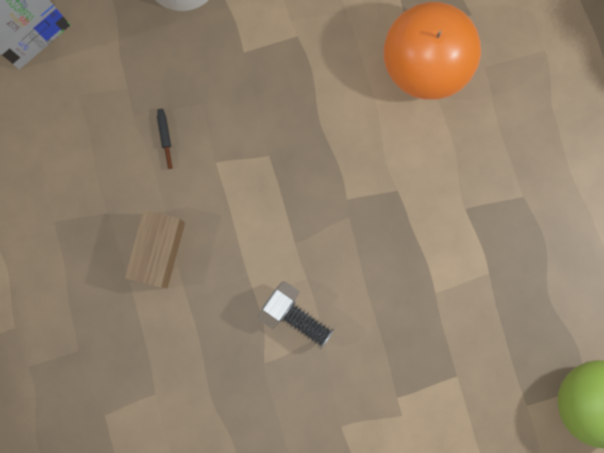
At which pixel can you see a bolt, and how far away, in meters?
(293, 314), 0.625 meters

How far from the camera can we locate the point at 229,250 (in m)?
0.66

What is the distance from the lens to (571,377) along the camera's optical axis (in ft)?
1.98

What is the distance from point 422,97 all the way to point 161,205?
222mm

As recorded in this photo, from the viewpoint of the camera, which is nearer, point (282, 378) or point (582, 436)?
point (582, 436)

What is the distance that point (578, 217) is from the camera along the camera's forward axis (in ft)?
2.14

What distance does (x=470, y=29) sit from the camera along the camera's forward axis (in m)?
0.61

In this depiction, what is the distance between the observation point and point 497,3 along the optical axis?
671 millimetres

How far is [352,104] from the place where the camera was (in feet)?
2.18

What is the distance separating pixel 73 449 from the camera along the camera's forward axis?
2.104 ft

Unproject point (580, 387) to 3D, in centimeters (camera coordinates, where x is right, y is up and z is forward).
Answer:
(19.9, -11.5, 59.0)

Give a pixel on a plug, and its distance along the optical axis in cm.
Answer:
(164, 135), 65.8 cm

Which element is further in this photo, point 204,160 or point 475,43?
point 204,160

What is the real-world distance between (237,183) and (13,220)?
0.18 metres

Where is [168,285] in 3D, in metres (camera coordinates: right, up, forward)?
(-0.106, -0.047, 0.653)

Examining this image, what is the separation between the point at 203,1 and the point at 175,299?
0.796ft

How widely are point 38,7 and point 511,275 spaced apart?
0.42 metres

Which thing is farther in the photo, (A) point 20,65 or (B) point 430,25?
(A) point 20,65

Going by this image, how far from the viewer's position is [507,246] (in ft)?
2.13
